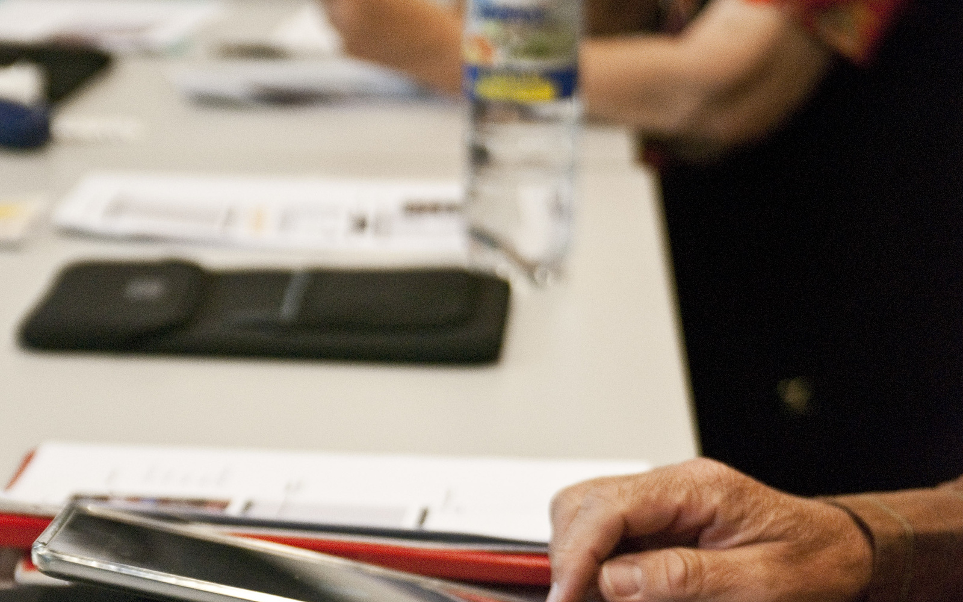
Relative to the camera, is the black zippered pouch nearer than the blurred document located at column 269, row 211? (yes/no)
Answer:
yes
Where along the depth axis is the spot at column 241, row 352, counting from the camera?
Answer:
27.5 inches
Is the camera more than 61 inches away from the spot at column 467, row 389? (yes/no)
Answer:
no
